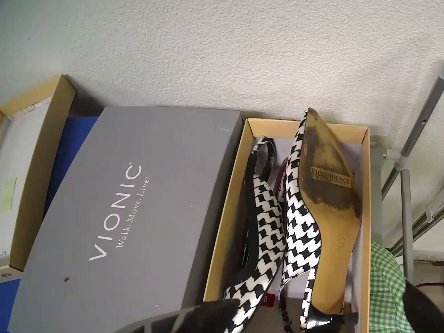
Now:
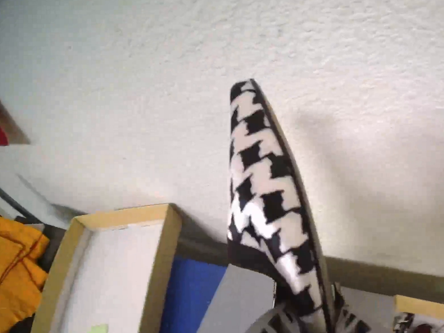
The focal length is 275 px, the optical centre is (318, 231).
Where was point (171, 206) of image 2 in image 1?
[63, 77]
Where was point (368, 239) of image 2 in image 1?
[224, 74]
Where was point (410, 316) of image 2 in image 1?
[267, 139]
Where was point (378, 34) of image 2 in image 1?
out of view
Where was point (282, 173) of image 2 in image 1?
moved
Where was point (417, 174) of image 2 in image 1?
out of view
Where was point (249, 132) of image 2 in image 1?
moved
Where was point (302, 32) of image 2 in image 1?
out of view
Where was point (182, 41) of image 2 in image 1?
out of view
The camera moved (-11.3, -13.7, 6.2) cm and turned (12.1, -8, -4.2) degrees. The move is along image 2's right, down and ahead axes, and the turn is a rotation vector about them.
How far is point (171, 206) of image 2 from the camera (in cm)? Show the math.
Same point in image 1: (63, 77)
Lens distortion: too large to triangulate
Depth by eye ≈ 33.9 cm
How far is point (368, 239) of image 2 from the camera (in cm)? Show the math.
Same point in image 1: (224, 74)
Lens distortion: too large to triangulate
Depth by eye ≈ 31.0 cm
